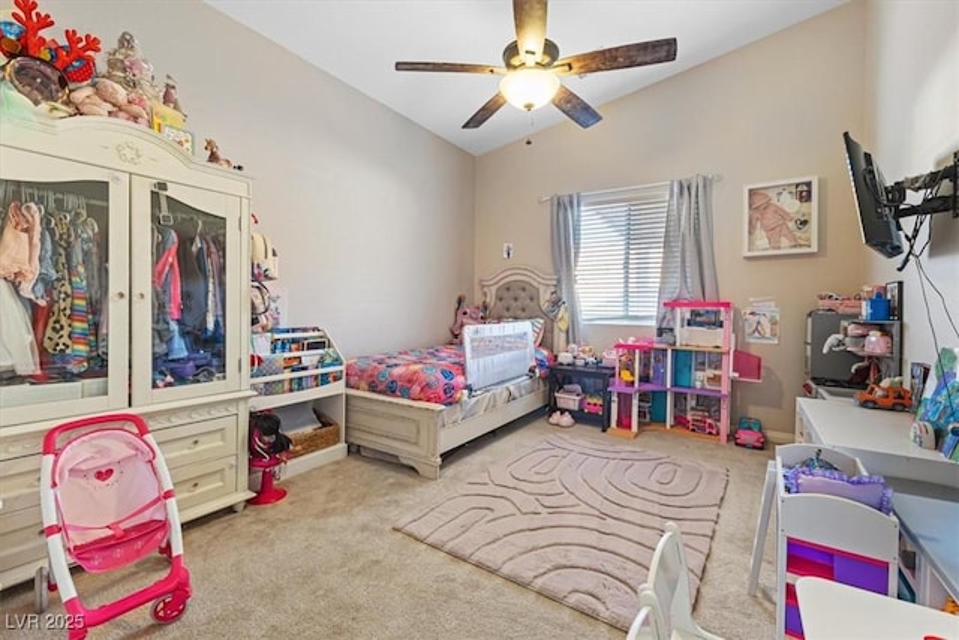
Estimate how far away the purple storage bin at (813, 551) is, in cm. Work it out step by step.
Edges: (787, 553), (833, 553)
Actual span ≈ 13.8 cm
Span in pixels = 833 - 787 = 46 px
Focal length ≈ 420 px
Depth = focal length × actual span / span in pixels = 420 × 13.8 / 46 = 126.0 cm
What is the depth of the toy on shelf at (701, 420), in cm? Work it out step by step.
Edges: (687, 421), (718, 421)
Actual span ≈ 27.9 cm
Span in pixels = 718 - 687 = 31 px
Depth = focal length × actual span / span in pixels = 420 × 27.9 / 31 = 378.0 cm
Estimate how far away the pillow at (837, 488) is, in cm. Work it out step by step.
Edges: (782, 473), (891, 497)
Actual span ≈ 33.4 cm
Span in pixels = √((891 - 782)² + (497 - 473)²) = 112 px
Depth = focal length × actual span / span in pixels = 420 × 33.4 / 112 = 125.2 cm
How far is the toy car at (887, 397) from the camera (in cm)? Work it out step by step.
Edges: (856, 395), (912, 399)
Actual span ≈ 28.1 cm
Span in pixels = √((912 - 856)² + (399 - 395)²) = 56 px
Depth = focal length × actual span / span in pixels = 420 × 28.1 / 56 = 210.8 cm
